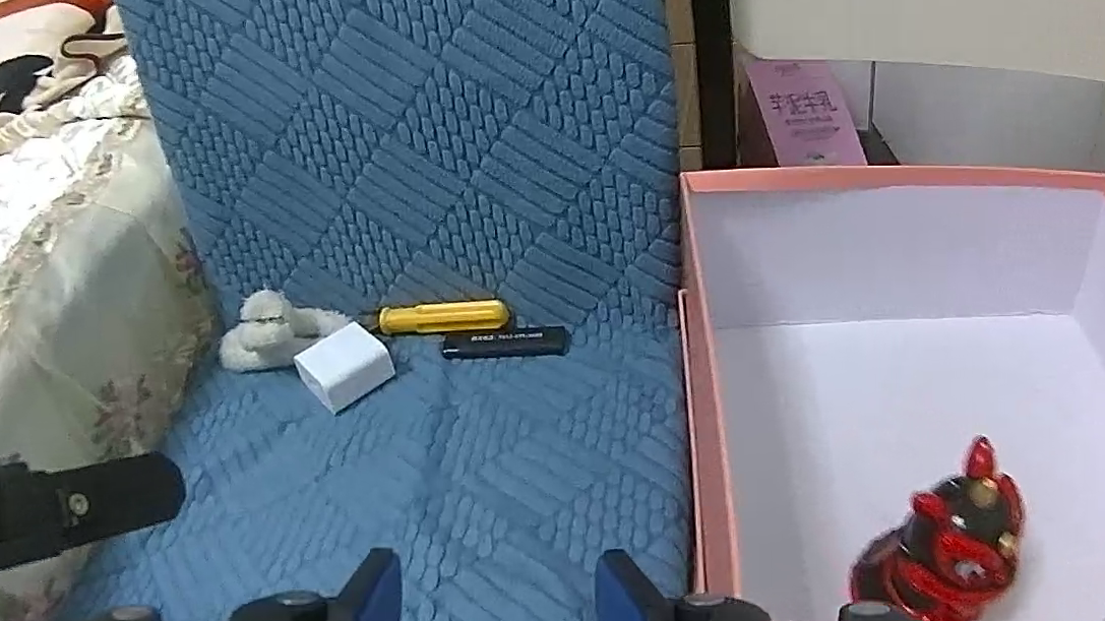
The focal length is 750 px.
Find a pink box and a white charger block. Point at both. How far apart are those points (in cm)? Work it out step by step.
Pink box: at (870, 319), depth ≈ 45.2 cm
White charger block: at (345, 366), depth ≈ 48.2 cm
Offset across the image ≈ 34.6 cm
Depth offset = 48.2 - 45.2 = 3.0 cm
Distance = √(offset across the image² + depth offset²) = √(34.6² + 3.0²) = 34.7 cm
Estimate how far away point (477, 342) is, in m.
0.505
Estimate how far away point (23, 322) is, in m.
0.403
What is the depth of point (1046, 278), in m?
0.406
